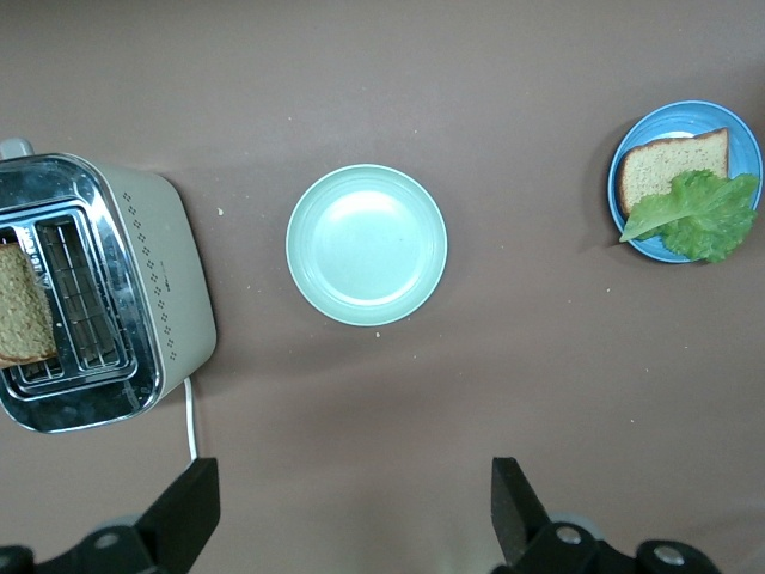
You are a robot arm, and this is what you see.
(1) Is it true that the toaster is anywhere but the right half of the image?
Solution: yes
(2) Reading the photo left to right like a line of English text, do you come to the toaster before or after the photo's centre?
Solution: before
